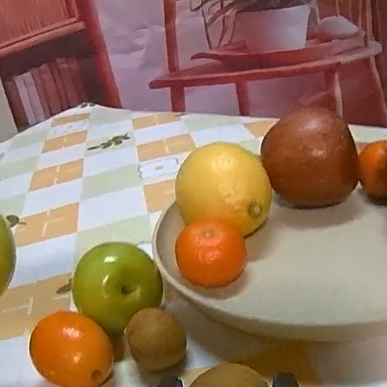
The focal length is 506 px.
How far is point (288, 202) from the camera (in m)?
0.325
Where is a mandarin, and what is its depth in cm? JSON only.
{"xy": [211, 253], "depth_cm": 25.3}
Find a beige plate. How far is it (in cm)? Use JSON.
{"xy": [386, 297], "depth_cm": 23.6}
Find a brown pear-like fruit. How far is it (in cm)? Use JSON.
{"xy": [310, 157], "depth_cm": 28.4}
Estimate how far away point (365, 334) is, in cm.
20.0
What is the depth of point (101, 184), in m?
0.426
